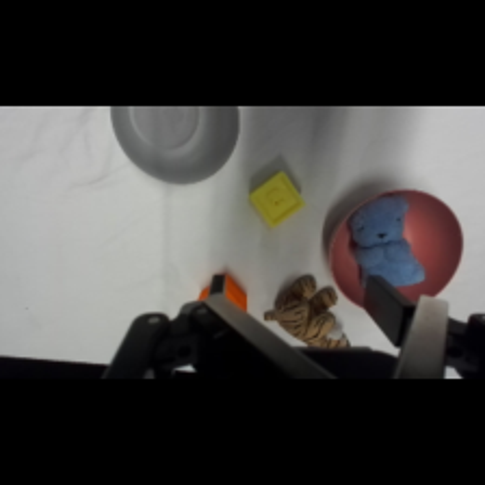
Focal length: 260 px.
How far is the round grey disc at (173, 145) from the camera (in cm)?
34.7
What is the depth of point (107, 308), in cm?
45.0
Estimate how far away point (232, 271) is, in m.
0.43
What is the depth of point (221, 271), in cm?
43.1
